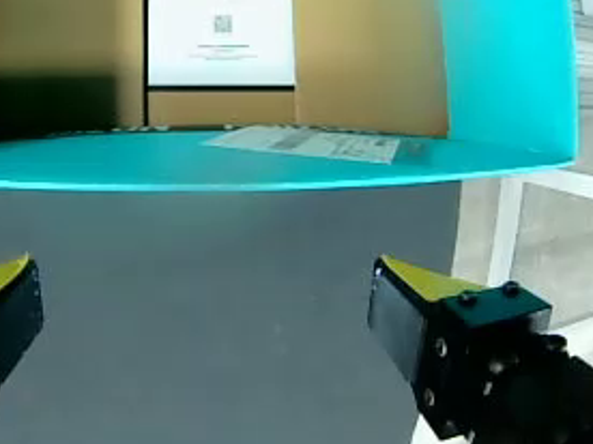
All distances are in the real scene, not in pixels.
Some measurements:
The distance from the spot at (46, 93) to the spot at (377, 101) is 26.3 centimetres.
In camera coordinates, the spot at (488, 52) has a depth of 29.6 centimetres.
The estimated depth of the spot at (65, 22) from the camera is 29.0 centimetres.
The spot at (359, 140) sits 30.5 centimetres from the camera.
